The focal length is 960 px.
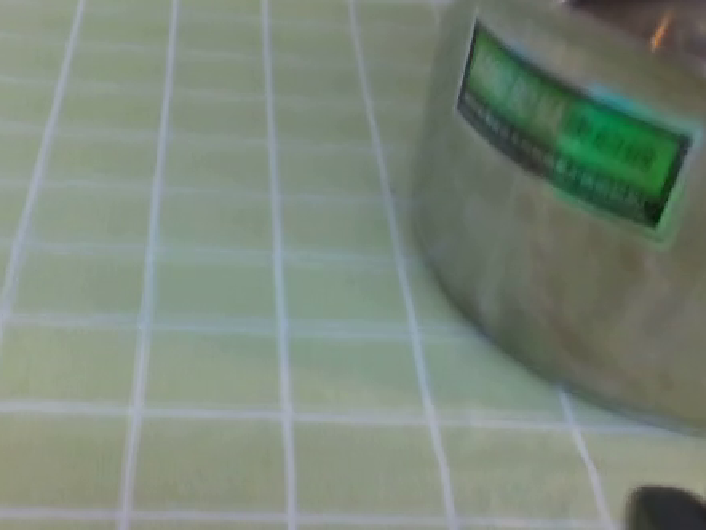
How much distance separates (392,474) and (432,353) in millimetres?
62

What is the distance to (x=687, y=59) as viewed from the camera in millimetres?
256

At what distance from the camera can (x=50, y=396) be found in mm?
314

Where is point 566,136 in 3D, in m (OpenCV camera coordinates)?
(0.064, -0.038, 0.295)

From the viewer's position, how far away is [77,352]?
33.2 cm

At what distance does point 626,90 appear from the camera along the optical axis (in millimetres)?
272

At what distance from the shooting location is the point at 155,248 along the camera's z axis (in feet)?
1.259

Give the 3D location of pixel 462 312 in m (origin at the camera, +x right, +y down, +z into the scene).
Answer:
(0.043, 0.018, 0.376)

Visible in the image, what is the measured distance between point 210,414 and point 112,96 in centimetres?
21.4

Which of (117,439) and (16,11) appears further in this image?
(16,11)

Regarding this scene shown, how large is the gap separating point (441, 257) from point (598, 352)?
0.074 m

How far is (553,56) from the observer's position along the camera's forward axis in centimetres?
28.5

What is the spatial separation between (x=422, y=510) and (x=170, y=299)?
127 mm

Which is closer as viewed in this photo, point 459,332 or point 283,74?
point 459,332

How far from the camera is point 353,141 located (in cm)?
46.9

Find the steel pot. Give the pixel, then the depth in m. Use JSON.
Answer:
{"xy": [626, 192], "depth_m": 0.291}

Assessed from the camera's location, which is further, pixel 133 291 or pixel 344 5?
pixel 344 5

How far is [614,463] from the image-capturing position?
0.325m
